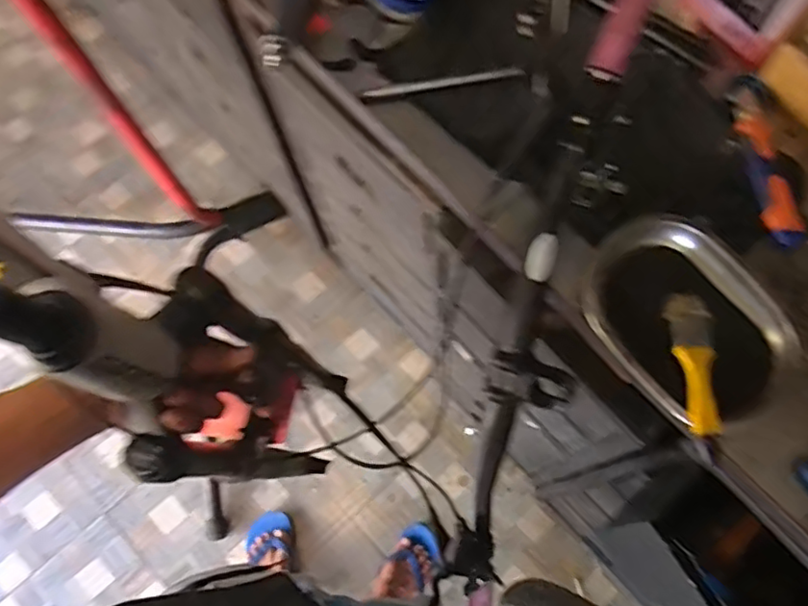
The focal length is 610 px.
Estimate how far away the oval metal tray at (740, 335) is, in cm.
58.0
